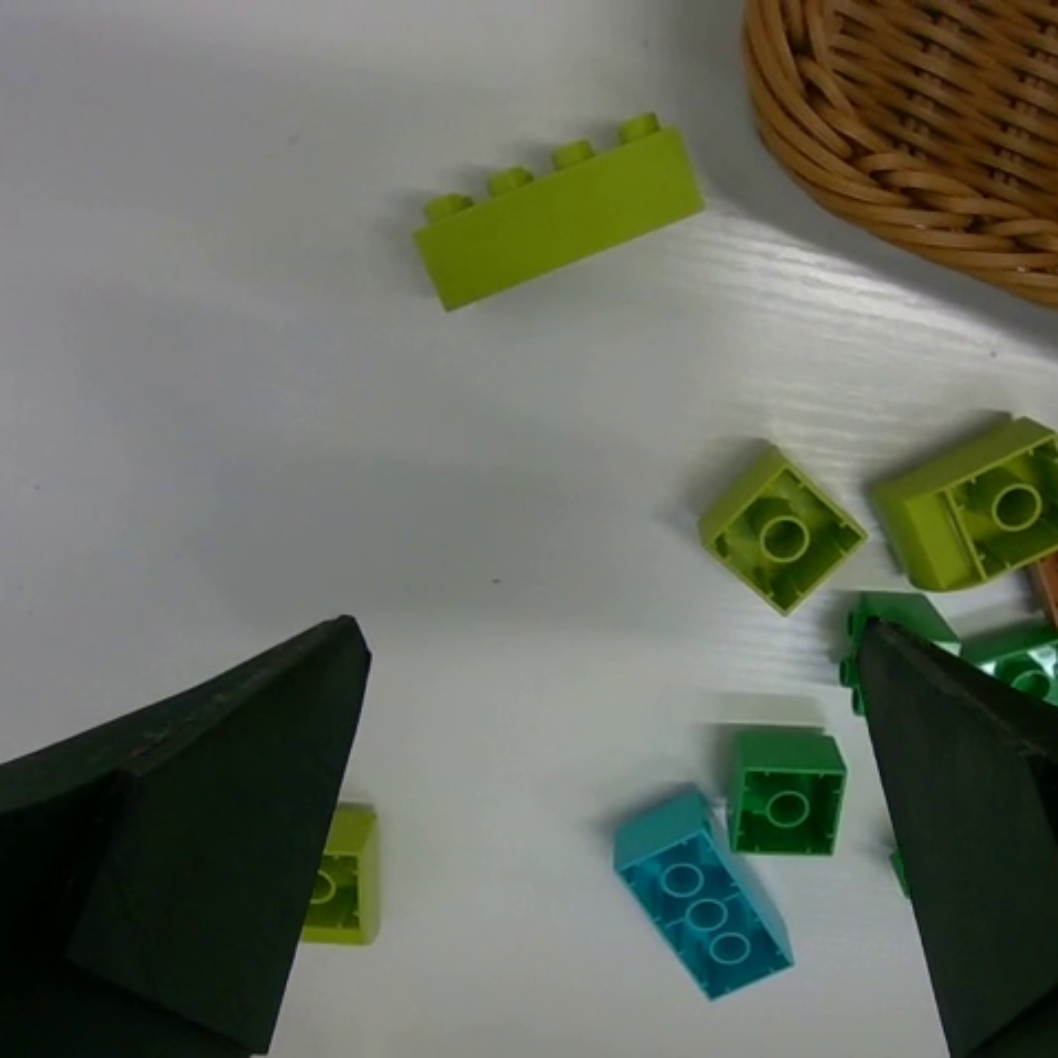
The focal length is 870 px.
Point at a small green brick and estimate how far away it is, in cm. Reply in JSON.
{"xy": [774, 530], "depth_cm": 23.5}
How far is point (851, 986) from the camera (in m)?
0.307
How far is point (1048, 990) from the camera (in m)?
0.083
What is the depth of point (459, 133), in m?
0.211
